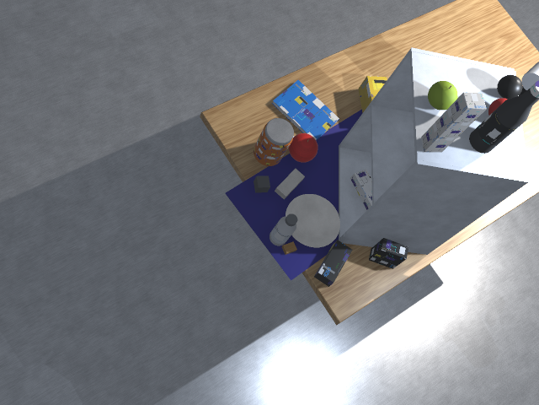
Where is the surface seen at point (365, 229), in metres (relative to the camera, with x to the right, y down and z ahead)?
(0.258, 0.071, 1.869)

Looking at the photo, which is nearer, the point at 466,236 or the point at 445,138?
the point at 445,138

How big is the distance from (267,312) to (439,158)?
126.5 centimetres

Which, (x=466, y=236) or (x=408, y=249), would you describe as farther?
(x=466, y=236)

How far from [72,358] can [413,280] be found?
1361 millimetres

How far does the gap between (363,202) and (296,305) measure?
2.570 feet

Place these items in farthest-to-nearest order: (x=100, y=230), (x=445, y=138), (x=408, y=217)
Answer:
1. (x=100, y=230)
2. (x=408, y=217)
3. (x=445, y=138)

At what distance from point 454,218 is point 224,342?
109.9 cm

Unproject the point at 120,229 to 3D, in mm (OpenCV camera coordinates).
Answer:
(-557, 99, 2617)

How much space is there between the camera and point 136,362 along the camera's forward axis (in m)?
2.44

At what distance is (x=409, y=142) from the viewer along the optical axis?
6.065ft

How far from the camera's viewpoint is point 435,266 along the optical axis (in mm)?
2905

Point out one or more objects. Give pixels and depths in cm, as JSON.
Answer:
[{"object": "box", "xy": [453, 121], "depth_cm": 142.3}, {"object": "cube", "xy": [262, 184], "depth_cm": 193.7}]

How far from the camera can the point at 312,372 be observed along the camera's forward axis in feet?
8.50

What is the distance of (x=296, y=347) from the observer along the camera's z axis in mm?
2611

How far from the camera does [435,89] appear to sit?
1.55 m

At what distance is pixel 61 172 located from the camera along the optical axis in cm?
264.5

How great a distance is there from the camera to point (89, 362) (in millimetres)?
2400
